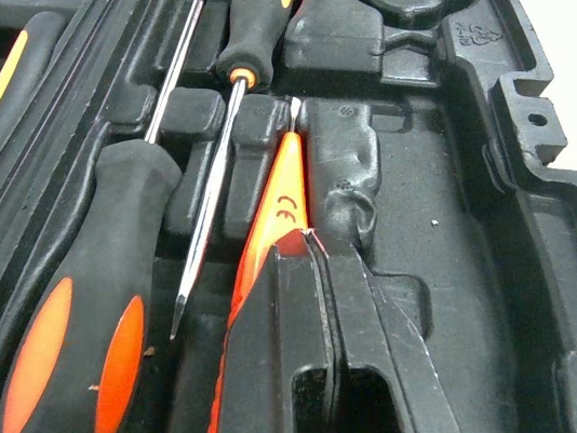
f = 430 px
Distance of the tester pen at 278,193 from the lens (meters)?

It's roughly 0.114 meters from the lens.

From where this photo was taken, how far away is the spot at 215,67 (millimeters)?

153 millimeters from the camera.

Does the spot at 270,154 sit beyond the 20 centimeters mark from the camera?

no

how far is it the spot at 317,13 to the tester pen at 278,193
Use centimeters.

Roughly 8.6 centimeters in a straight line.

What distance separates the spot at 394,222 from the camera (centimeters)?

I'd estimate 13.0 centimeters.

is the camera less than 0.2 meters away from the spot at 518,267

yes

